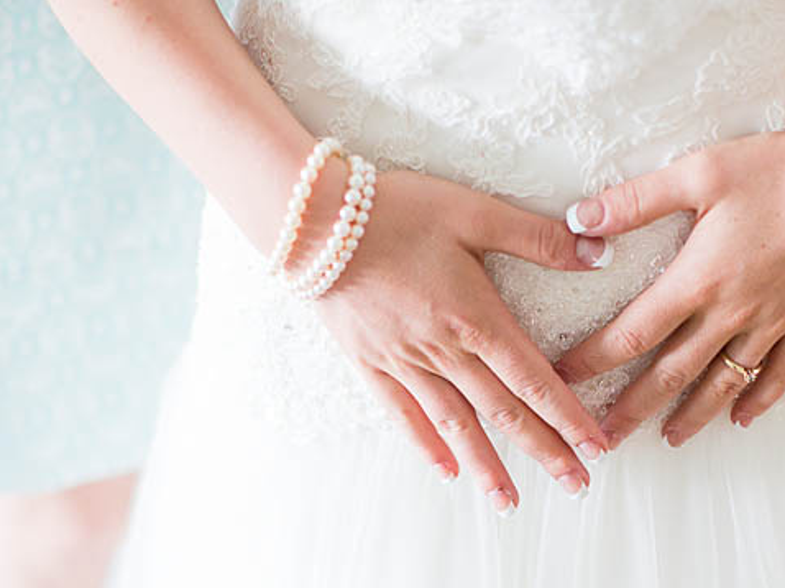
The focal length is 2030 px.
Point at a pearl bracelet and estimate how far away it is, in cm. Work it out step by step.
Location: (340, 232)
Edges: (309, 299), (371, 165)
Apparent size = sqrt((371 - 309)**2 + (299 - 165)**2) = 148 px
Actual size ~ 6.3 cm
Distance from the camera = focal length * actual size / apparent size = 2030 * 6.3 / 148 = 86.4 cm
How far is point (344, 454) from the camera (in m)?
0.95
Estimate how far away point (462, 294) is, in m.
0.87
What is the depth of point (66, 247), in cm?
111.5
